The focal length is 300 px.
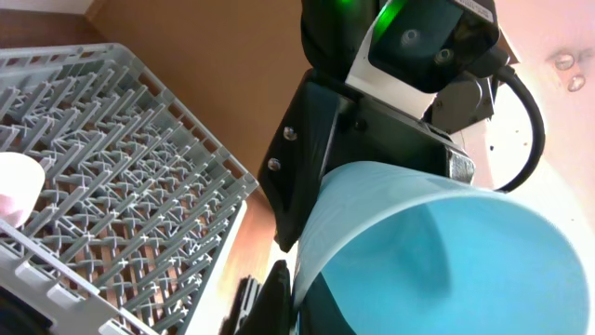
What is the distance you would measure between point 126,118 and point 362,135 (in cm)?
66.8

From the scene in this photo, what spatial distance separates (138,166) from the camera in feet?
2.037

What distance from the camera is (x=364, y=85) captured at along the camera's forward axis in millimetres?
169

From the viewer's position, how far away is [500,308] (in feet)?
0.332

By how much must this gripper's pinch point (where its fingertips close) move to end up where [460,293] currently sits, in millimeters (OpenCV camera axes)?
(62, 13, 17)

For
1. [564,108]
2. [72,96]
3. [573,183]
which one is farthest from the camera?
[573,183]

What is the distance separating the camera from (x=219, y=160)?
78.3 centimetres

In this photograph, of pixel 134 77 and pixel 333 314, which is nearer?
pixel 333 314

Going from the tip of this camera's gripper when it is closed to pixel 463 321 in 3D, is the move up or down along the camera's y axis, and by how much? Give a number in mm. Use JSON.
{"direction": "down", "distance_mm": 22}

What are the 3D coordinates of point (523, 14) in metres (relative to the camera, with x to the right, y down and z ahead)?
(1.705, -1.161, 2.253)

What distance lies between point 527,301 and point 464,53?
107 mm

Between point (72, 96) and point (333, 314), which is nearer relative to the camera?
point (333, 314)

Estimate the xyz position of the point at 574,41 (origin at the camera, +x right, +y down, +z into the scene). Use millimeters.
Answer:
(2111, -969, 2287)

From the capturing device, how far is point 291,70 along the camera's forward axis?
0.802 m

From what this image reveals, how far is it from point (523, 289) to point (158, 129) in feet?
2.516

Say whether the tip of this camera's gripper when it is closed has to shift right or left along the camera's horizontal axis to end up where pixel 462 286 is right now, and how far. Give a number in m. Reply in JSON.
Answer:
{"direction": "right", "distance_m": 0.063}

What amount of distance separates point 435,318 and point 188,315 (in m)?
0.468

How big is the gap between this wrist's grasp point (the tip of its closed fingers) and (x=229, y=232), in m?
0.604

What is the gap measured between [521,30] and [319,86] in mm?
2927

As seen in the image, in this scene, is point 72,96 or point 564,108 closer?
point 72,96

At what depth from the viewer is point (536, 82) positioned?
95.57 inches

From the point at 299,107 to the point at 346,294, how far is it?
0.289ft

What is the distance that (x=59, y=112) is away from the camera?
545 millimetres

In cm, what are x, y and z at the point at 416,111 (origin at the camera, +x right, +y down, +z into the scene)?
(6.4, -3.1, 16.3)

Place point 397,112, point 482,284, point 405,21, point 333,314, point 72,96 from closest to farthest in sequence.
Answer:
1. point 333,314
2. point 482,284
3. point 405,21
4. point 397,112
5. point 72,96

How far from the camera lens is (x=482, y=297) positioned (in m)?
0.106

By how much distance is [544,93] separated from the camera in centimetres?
244.7
